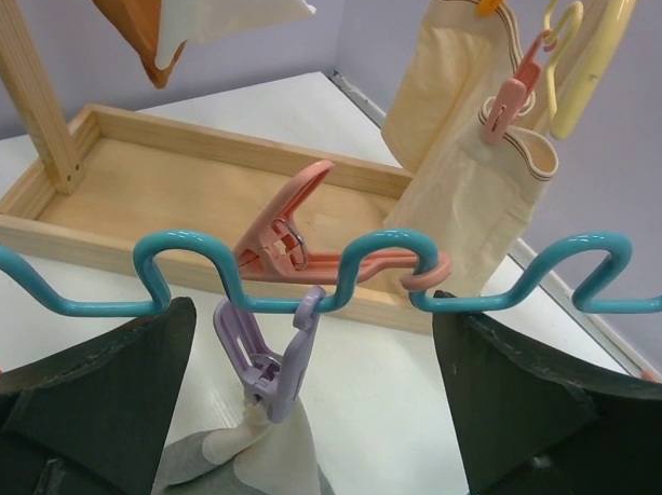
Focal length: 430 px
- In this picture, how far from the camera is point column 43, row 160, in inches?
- Around 20 in.
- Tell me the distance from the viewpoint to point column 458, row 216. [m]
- Approximately 0.38 m.
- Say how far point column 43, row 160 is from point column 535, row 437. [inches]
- The distance is about 24 in.
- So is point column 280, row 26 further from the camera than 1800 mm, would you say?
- No.
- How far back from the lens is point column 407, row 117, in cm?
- 46 cm or so.
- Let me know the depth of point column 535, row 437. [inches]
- Estimated at 3 in.
